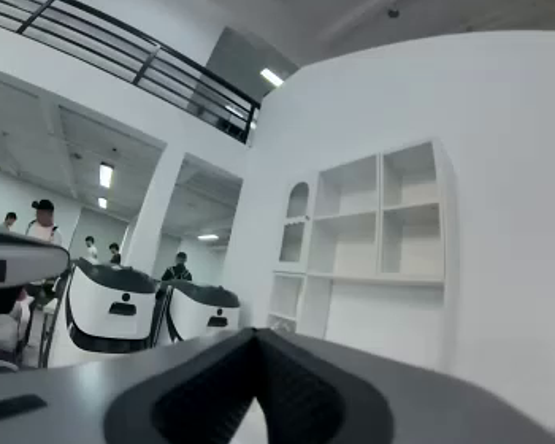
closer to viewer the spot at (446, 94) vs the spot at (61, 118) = The spot at (446, 94).
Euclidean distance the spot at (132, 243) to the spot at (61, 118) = 2.2 m.
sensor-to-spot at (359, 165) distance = 1.3 m.
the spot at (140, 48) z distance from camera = 2.2 m.
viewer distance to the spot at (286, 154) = 2.3 m.
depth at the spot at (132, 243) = 1.9 m.
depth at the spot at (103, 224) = 5.9 m.
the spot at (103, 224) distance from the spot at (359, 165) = 7.1 m.
